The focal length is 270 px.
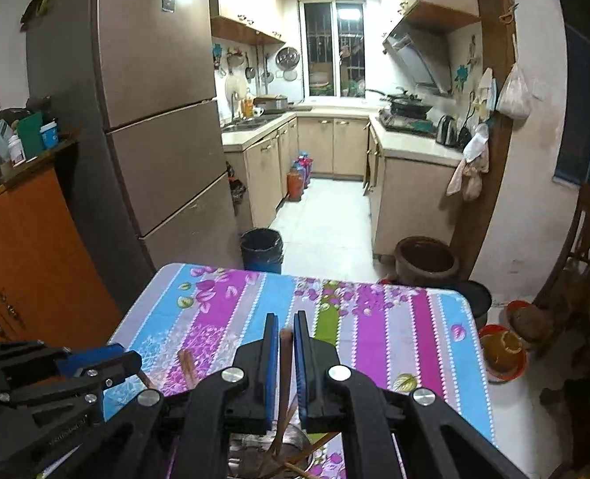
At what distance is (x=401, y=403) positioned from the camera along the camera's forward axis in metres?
0.069

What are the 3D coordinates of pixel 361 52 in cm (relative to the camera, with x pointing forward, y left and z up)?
(267.3, -83.1, 230.6)

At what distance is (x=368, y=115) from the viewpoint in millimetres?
2557

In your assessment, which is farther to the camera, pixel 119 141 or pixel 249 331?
pixel 119 141

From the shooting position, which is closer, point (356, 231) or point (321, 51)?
point (356, 231)

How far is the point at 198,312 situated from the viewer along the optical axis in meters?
0.540

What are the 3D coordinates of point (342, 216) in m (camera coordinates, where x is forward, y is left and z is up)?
(2.382, -0.425, 0.202)

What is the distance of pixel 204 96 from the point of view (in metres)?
0.929

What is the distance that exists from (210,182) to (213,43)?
177.3 cm

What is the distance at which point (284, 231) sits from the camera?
219.9 centimetres

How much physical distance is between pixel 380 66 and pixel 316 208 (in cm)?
193.0

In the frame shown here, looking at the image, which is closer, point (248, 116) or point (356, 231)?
point (356, 231)

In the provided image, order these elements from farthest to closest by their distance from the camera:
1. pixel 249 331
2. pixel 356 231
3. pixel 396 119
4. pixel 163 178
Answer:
pixel 356 231, pixel 396 119, pixel 163 178, pixel 249 331

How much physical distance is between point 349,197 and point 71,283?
8.135 feet

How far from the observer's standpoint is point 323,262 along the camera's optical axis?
1852 millimetres

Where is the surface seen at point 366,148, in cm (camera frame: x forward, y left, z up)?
(275.8, -77.7, 98.6)

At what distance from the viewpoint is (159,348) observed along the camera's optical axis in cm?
46.0

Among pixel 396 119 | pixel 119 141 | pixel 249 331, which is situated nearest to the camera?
pixel 249 331

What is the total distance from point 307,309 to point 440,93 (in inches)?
79.19

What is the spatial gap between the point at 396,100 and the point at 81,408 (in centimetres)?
225.2

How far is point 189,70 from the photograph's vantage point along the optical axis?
2.621ft

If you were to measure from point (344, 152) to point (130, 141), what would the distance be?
253.6cm

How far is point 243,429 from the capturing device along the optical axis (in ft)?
0.207
